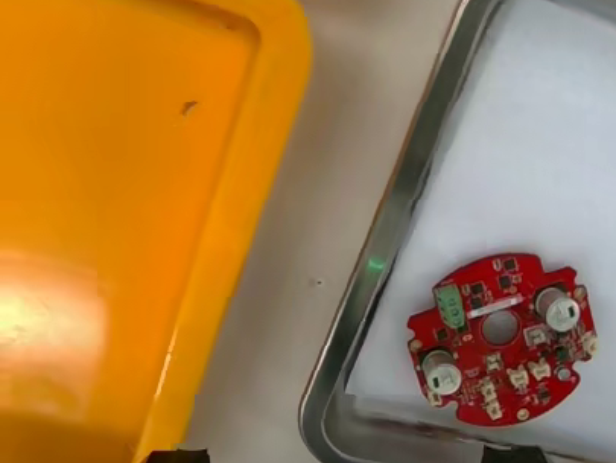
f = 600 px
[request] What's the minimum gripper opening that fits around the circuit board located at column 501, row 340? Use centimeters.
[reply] 9.2
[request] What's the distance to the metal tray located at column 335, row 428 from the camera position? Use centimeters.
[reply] 29.4
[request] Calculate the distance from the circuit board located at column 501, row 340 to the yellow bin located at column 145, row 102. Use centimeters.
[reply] 20.2
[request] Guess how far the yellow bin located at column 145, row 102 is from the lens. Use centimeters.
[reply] 24.9
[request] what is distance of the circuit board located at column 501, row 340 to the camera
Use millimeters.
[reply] 298
